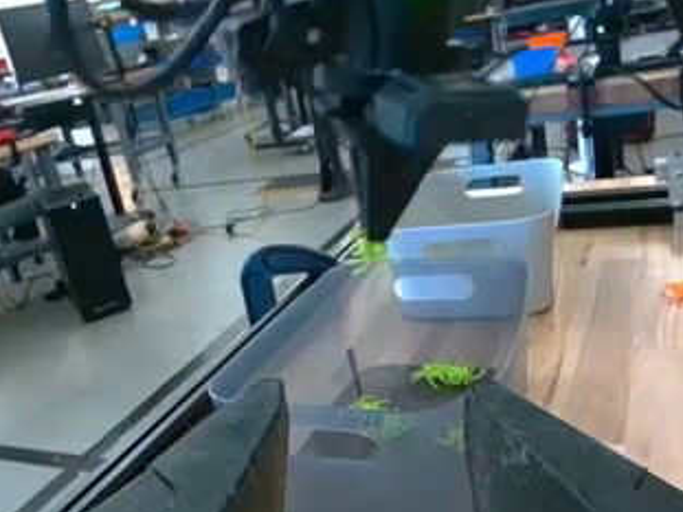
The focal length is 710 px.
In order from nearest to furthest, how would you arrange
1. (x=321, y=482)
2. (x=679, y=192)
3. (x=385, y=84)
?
(x=385, y=84) → (x=321, y=482) → (x=679, y=192)

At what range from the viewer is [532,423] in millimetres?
87

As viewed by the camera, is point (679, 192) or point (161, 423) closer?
point (161, 423)

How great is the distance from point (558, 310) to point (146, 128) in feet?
17.990

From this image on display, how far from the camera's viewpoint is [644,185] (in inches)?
30.11

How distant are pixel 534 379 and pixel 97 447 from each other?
2.051 meters

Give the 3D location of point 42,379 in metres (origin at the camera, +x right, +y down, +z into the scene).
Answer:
(-1.215, 0.501, 2.822)

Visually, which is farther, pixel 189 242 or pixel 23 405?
pixel 189 242

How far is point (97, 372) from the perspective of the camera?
110.08 inches

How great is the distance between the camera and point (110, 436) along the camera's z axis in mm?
2280

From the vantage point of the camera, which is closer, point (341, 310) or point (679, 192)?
point (341, 310)

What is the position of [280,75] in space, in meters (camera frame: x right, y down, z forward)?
(-0.028, -0.080, 0.321)

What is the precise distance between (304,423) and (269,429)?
0.254m

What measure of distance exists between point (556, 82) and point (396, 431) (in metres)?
1.566

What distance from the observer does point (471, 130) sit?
281mm

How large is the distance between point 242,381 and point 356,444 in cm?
8.5

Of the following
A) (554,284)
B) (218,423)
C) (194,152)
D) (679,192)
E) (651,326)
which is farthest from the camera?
(194,152)

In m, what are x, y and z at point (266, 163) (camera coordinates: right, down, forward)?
(-0.603, -0.730, 5.732)

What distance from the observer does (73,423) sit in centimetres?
241.6

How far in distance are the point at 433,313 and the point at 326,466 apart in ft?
0.859

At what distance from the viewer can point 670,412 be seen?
0.410m

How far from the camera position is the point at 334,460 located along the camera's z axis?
0.336 meters

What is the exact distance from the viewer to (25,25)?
356.3 centimetres
